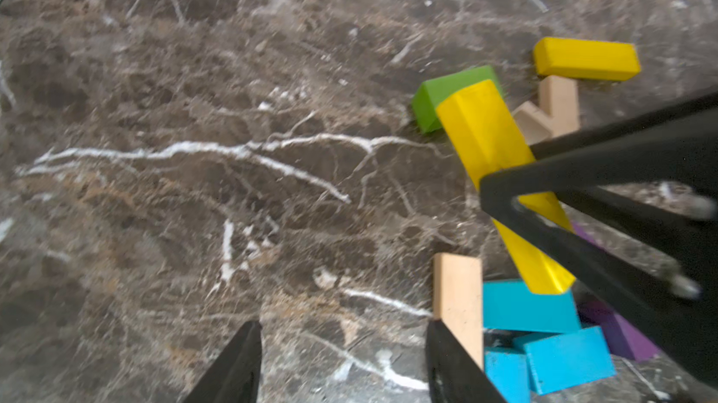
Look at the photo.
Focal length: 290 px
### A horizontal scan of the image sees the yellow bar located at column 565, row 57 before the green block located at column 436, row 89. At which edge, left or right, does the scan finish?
Left

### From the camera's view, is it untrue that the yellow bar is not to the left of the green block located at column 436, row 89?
No

